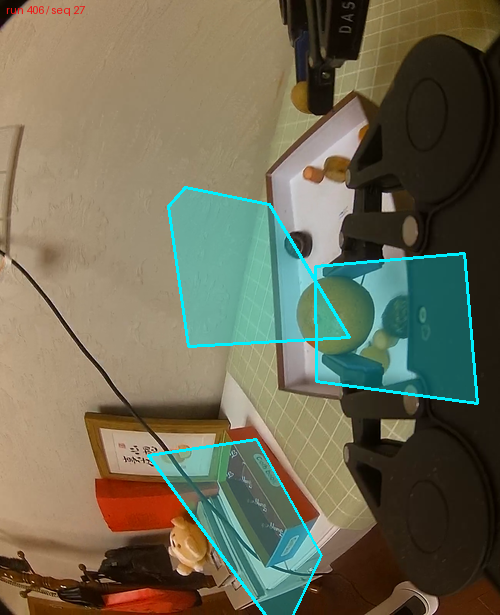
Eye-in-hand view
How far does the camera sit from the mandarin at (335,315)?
12.5 cm.
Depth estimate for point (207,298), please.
58.6 cm.
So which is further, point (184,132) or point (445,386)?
Point (184,132).
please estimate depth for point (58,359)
49.2 cm.
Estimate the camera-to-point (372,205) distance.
9.2 cm.
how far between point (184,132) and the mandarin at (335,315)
48.1 cm.
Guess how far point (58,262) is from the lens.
42.6 cm.
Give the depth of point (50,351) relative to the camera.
47.8 cm.
